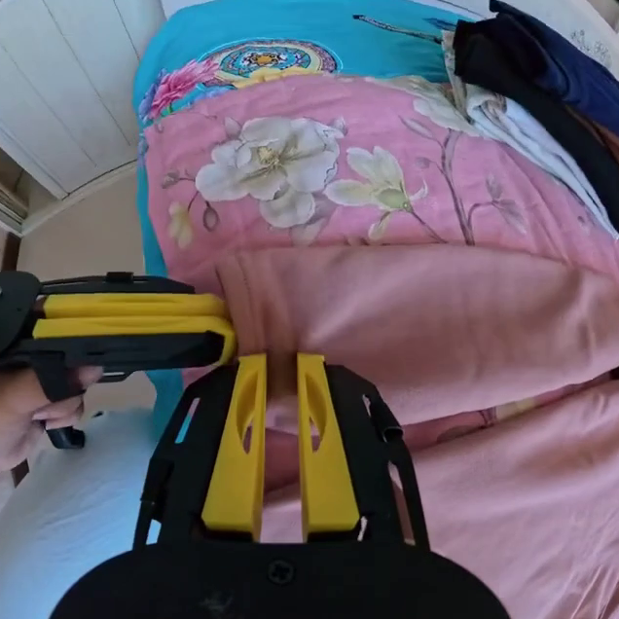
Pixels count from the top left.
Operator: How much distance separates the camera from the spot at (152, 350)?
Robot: Looking through the camera, the spot at (152, 350) is about 3.8 inches away.
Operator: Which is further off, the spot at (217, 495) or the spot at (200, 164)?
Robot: When the spot at (217, 495) and the spot at (200, 164) are compared by camera distance, the farther is the spot at (200, 164).
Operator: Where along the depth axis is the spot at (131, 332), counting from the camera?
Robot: Measured from the camera, the spot at (131, 332) is 3.7 inches away.
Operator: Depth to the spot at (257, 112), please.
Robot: The depth at the spot at (257, 112) is 6.3 inches.
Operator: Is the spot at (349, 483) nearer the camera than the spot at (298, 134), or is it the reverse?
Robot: Checking the spot at (349, 483) against the spot at (298, 134), the one with less depth is the spot at (349, 483).
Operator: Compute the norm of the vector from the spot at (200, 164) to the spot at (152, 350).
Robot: A straight line from the spot at (200, 164) to the spot at (152, 350) would be 4.7 inches long.
